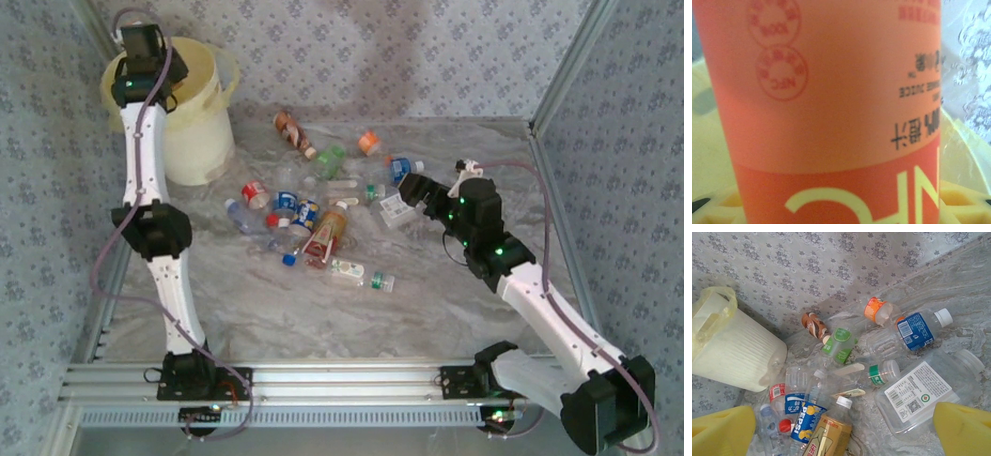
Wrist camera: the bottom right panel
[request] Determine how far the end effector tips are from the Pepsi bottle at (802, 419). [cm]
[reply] 32.4 centimetres
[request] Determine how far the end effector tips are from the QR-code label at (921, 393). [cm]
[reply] 21.6 centimetres
